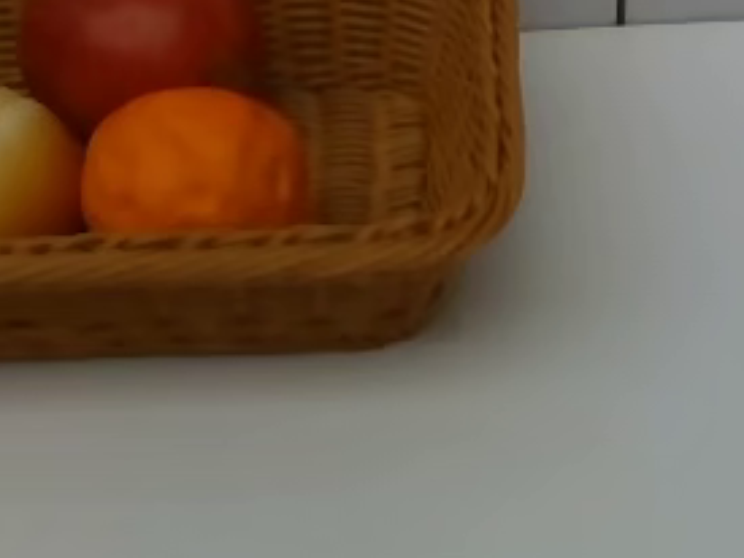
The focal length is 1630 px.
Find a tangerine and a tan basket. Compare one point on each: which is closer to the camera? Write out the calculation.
Tangerine: pixel (190, 158), depth ≈ 49.9 cm
Tan basket: pixel (388, 12), depth ≈ 61.2 cm
Compare the depths: 49.9 < 61.2
Answer: tangerine
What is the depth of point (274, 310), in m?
0.50
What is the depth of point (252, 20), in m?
0.58
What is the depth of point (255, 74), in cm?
58.6
